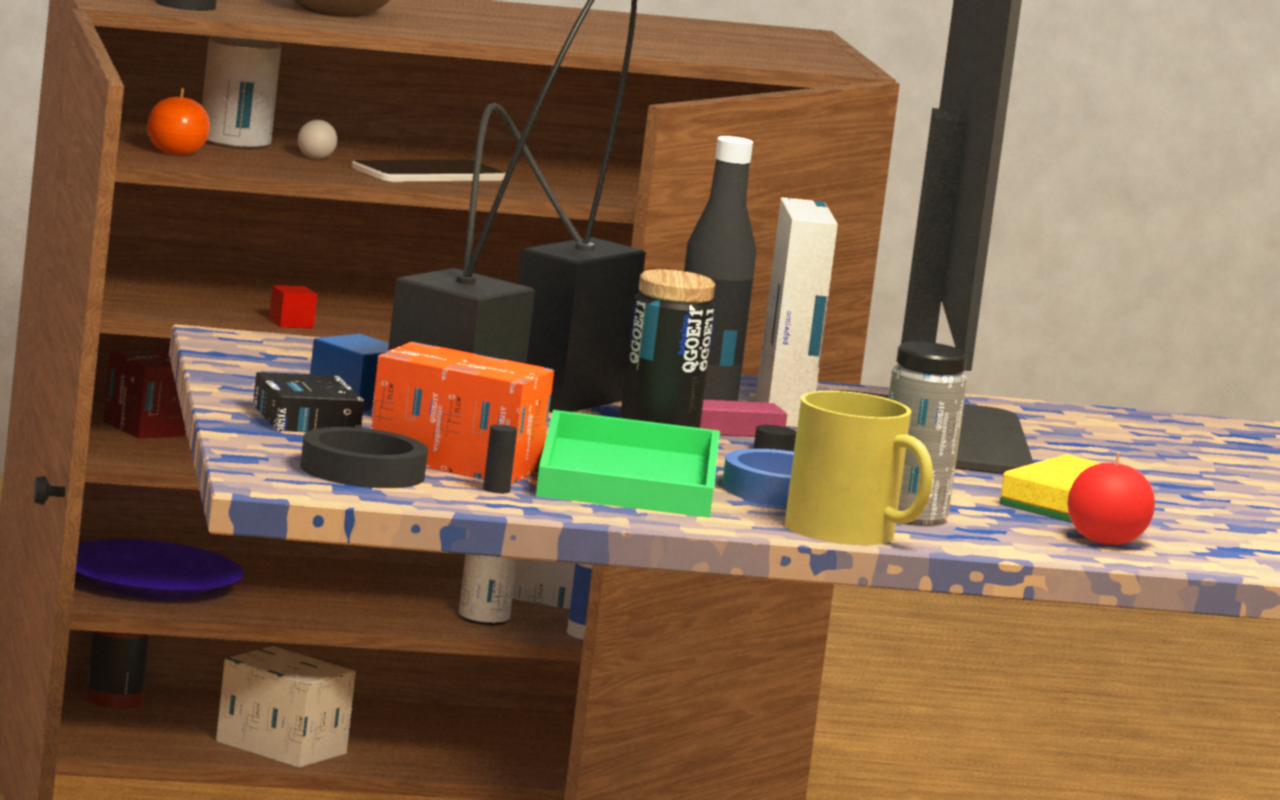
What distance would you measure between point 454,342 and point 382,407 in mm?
116

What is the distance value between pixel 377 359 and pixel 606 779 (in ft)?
3.147

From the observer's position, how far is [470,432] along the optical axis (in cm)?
432.7

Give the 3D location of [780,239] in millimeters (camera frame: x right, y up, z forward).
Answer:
(120, 138, 4674)

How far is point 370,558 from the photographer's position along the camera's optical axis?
5.832m

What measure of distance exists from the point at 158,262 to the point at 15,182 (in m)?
0.940

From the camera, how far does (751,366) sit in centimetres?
540.3

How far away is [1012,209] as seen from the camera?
6856 millimetres

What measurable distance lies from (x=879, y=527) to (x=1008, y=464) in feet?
1.051

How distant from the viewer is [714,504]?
14.245 feet

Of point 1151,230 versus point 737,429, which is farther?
point 1151,230

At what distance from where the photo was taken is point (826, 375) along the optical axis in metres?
5.515

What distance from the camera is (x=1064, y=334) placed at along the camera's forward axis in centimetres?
690.9

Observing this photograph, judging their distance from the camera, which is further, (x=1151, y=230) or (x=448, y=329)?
(x=1151, y=230)

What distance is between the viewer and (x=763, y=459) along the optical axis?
4438mm

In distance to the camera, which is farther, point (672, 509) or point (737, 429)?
point (737, 429)

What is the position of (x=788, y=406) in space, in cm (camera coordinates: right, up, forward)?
(12.6, -0.6, 464.3)
